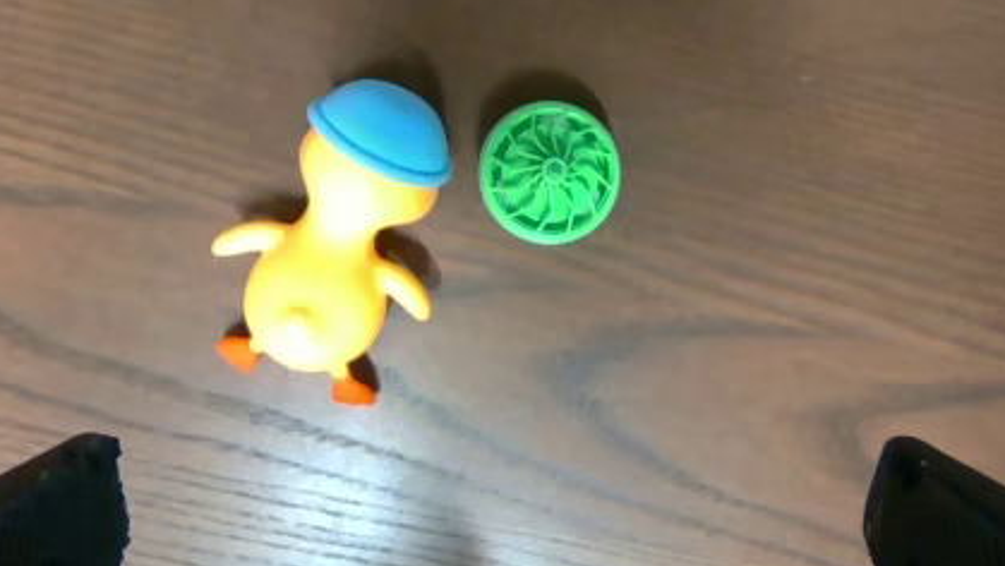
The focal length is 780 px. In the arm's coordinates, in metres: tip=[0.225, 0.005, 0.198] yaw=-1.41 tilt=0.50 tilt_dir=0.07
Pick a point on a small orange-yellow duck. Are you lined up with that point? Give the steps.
Small orange-yellow duck: pixel (375, 164)
Where the gripper would land: (453, 310)
Gap right in the picture ≈ -0.027 m
Gap up in the picture ≈ 0.053 m
Picture right, in the arm's axes = (cos(yaw), sin(yaw)) = (cos(-1.41), sin(-1.41)) = (0.160, -0.987)
Picture up, in the arm's axes = (-sin(yaw), cos(yaw)) = (0.987, 0.160)
Move = gap right * picture right + gap up * picture up = -0.027 * (0.160, -0.987) + 0.053 * (0.987, 0.160) = (0.048, 0.035) m
New position = tip + move = (0.225, 0.005) + (0.048, 0.035) = (0.273, 0.040) m
Length of the move = sqrt(0.048^2 + 0.035^2) = 0.059 m
Lined up (within 0.02 m)? 0.059 >= 0.02, so no
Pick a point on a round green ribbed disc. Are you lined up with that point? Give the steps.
Round green ribbed disc: pixel (552, 176)
Where the gripper would land: (453, 310)
Gap right in the picture ≈ 0.034 m
Gap up in the picture ≈ 0.051 m
Picture right, in the arm's axes = (cos(yaw), sin(yaw)) = (cos(-1.41), sin(-1.41)) = (0.160, -0.987)
Picture up, in the arm's axes = (-sin(yaw), cos(yaw)) = (0.987, 0.160)
Move = gap right * picture right + gap up * picture up = 0.034 * (0.160, -0.987) + 0.051 * (0.987, 0.160) = (0.056, -0.025) m
New position = tip + move = (0.225, 0.005) + (0.056, -0.025) = (0.281, -0.020) m
Length of the move = sqrt(0.056^2 + (-0.025)^2) = 0.061 m
Lined up (within 0.02 m)? 0.061 >= 0.02, so no
